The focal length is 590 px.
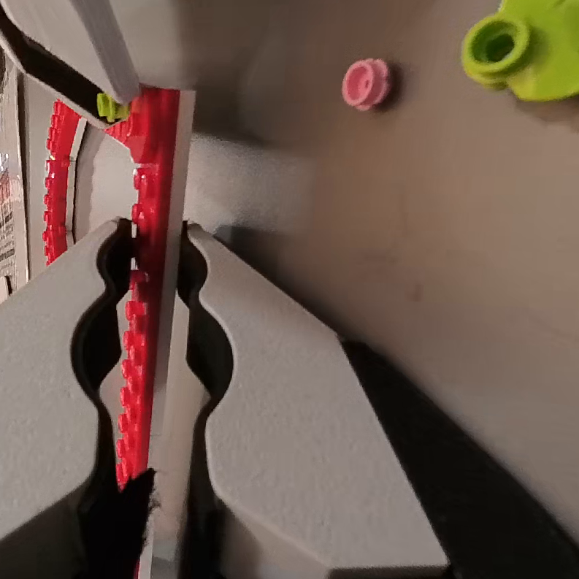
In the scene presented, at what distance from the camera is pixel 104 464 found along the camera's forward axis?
0.07 meters

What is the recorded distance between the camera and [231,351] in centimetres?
9.4

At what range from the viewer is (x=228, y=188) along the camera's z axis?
141 mm

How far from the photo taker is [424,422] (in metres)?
0.09

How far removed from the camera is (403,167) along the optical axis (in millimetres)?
98

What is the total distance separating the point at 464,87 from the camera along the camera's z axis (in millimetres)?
89

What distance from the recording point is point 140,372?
0.14 metres

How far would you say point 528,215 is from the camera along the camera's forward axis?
0.269 feet

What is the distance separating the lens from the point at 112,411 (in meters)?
0.22
